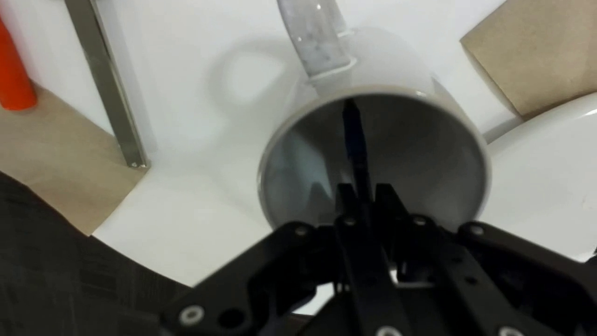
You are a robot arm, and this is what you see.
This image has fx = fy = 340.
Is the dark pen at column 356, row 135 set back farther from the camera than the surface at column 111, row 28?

No.

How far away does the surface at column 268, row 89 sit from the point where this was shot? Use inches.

9.5 in.

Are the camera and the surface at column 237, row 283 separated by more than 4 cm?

Yes.

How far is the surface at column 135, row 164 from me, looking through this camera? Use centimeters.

27.4 cm.

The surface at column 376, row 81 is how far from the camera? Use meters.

0.114 m.

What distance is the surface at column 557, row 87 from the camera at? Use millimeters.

223 mm.

